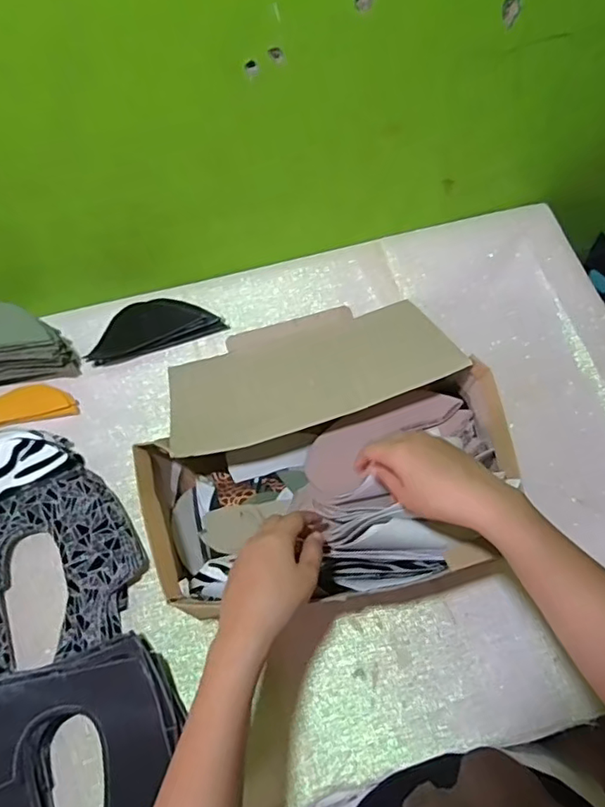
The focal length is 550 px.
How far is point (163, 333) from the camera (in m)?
0.681
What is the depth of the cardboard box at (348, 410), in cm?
58.9
